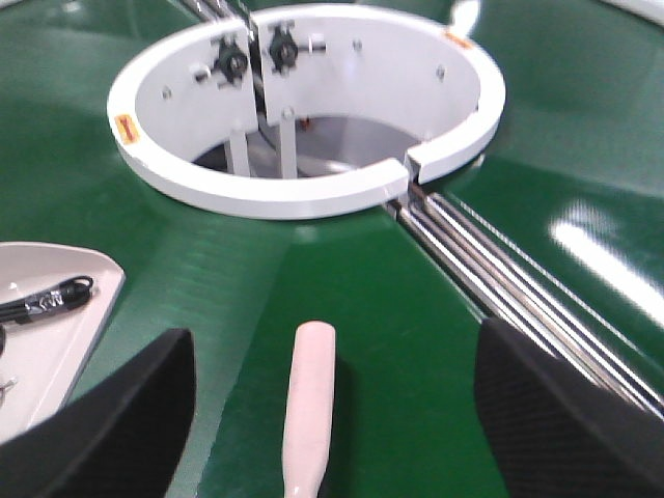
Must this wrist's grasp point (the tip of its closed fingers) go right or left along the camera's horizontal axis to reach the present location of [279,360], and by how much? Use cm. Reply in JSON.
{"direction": "left", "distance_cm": 5.3}

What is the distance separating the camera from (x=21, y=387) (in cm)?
49.1

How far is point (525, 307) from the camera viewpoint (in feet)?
1.885

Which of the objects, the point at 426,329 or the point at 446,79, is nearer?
the point at 426,329

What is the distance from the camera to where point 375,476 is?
440 millimetres

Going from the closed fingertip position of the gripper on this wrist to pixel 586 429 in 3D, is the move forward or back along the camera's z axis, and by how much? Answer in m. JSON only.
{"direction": "back", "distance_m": 0.036}

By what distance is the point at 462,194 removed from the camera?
72.0cm

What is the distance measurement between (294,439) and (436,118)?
2.501ft

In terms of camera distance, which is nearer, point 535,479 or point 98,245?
point 535,479

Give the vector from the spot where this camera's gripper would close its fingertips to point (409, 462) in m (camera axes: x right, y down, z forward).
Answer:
(0.068, 0.173, 0.329)

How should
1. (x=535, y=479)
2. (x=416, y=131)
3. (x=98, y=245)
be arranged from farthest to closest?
(x=416, y=131), (x=98, y=245), (x=535, y=479)

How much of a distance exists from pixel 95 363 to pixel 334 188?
33.5cm

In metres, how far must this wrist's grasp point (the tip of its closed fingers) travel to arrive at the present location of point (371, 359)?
0.418

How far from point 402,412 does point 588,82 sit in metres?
0.769

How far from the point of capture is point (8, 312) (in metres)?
0.528

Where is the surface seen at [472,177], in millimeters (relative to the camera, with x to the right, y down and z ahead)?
(205, -75, 746)

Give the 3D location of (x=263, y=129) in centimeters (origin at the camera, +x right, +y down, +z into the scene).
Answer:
(-15.6, -22.8, 116.1)

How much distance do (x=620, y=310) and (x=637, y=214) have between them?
0.181m

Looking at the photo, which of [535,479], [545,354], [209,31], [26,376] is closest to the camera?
[535,479]

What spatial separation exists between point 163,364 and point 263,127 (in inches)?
42.90

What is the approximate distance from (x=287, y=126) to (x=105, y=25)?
16.95 inches

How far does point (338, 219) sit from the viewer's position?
2.194 feet

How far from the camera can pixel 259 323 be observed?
0.552 meters

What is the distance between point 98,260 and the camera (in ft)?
1.892

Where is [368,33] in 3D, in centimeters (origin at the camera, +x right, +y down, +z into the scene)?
(7.7, -40.7, 106.6)

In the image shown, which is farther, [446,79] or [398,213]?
[446,79]

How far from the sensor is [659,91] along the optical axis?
93.4cm
